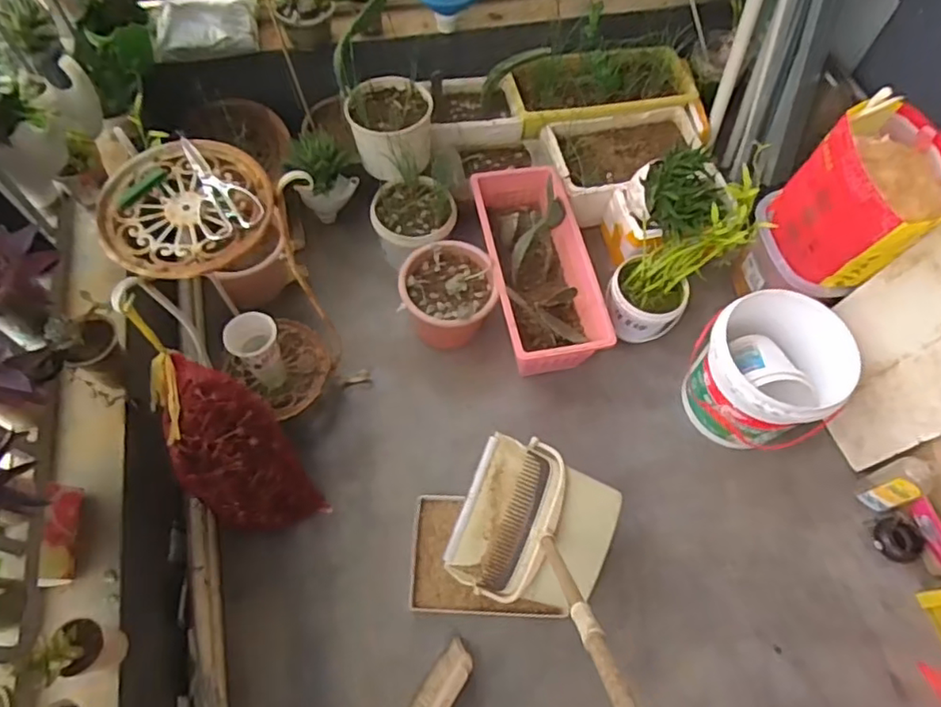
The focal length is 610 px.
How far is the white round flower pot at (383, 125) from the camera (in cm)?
137.7
